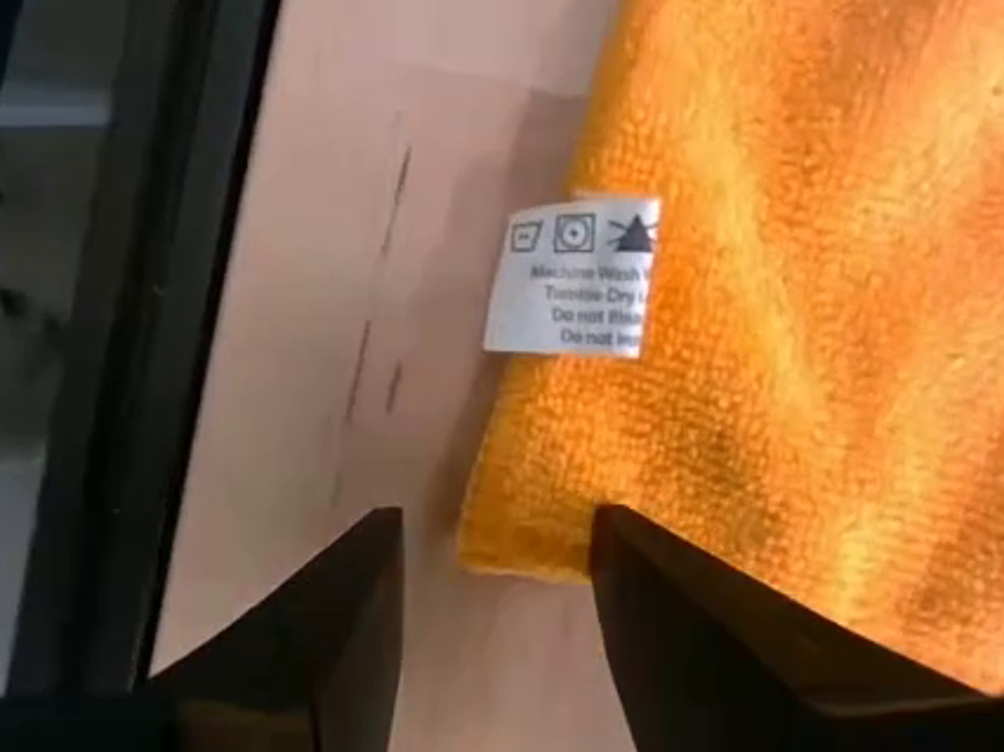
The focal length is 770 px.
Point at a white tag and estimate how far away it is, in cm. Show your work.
Pixel: (576, 255)
Edge pixels: (497, 269), (648, 280)
Apparent span = sqrt((648 - 497)^2 + (280 - 269)^2) = 151 px
Physical span ≈ 2.0 cm
Depth = focal length * physical span / apparent span = 770 * 2.0 / 151 = 10.2 cm
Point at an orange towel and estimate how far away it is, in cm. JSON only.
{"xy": [884, 418], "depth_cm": 10.1}
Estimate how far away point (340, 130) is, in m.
0.104
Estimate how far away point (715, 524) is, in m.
0.103
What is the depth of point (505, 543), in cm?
10.4
